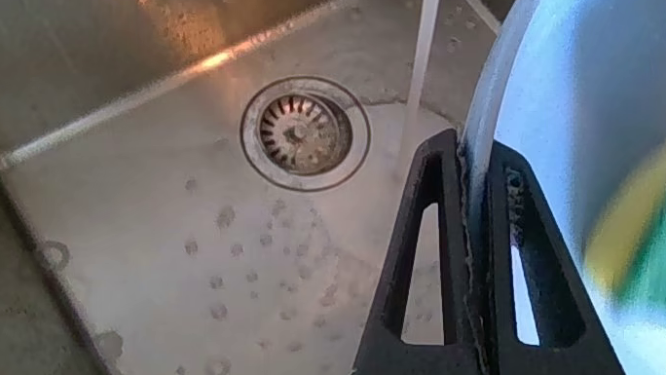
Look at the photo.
Estimate how far from the lens the drain strainer seen at column 303, row 132 is. Give it in cm.
59.3
Estimate how far from the lens pixel column 577, row 17 is. Give it in cm.
16.0
Estimate how far from the lens pixel column 539, row 24 is. Give it in cm.
15.1
Estimate how far from the lens pixel column 63, row 98 is. Give it in cm.
54.8
Estimate how far from the lens pixel column 106, row 123 is. Give it in cm.
58.6
Estimate how far from the lens pixel column 212, row 366 is. Give it in cm.
50.6
How far from the camera would you say pixel column 71, row 128 is (cm)?
57.7
Depth reading at pixel column 164, row 293 (cm)?
52.7
